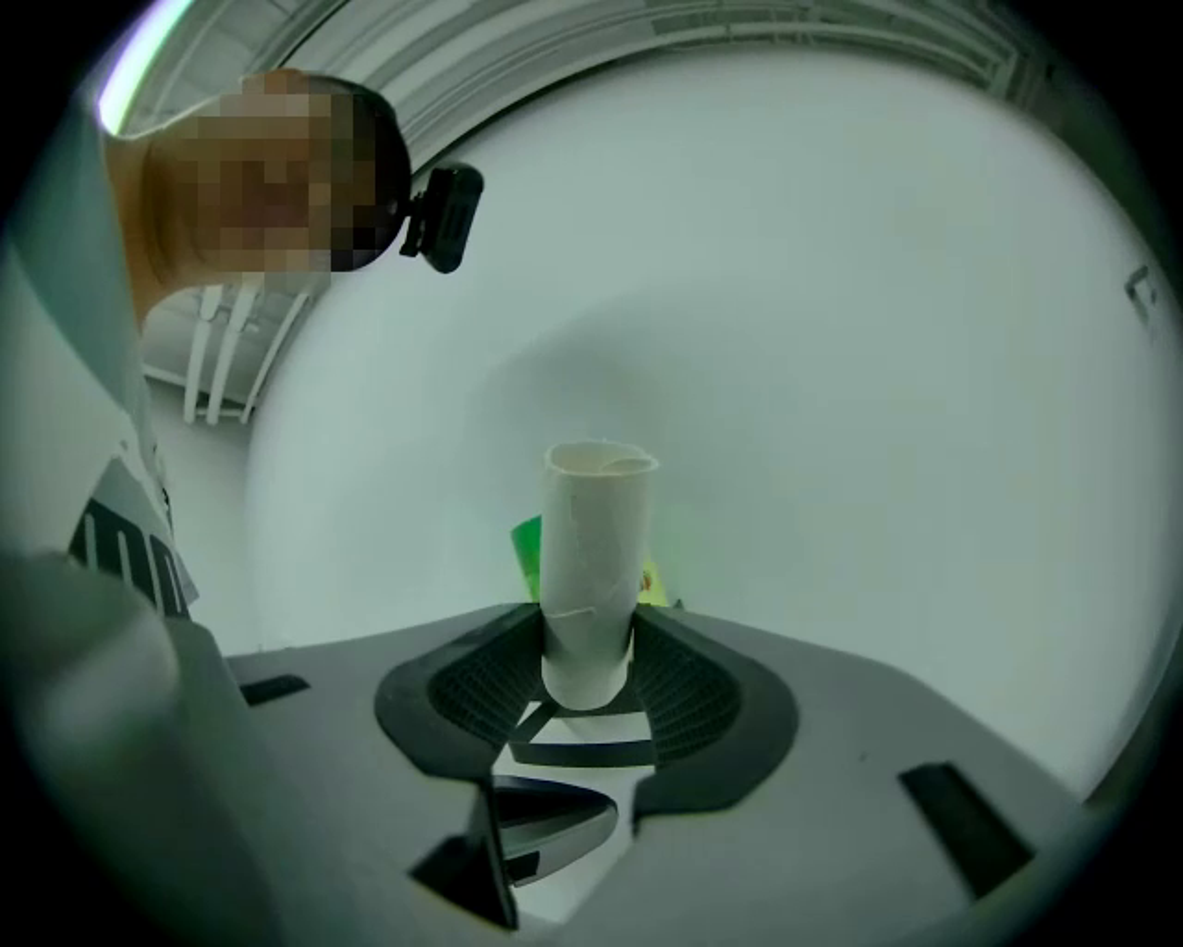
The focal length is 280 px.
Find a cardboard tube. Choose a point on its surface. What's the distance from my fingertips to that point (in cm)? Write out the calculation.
Where the fingertips would meet: at (571, 599), depth ≈ 10.7 cm
Cardboard tube: at (594, 481), depth ≈ 8.1 cm
Forward = object depth - fingertip depth = 8.1 - 10.7 = -2.6 cm
Right of the fingertips ≈ 0.9 cm
Down from the fingertips ≈ -4.9 cm
Straight-line distance = √(forward² + right² + down²) = √((-2.6)² + 0.9² + (-4.9)²) = 5.6 cm
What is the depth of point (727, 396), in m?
0.221
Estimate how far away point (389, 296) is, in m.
0.484
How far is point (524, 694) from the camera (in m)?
0.091
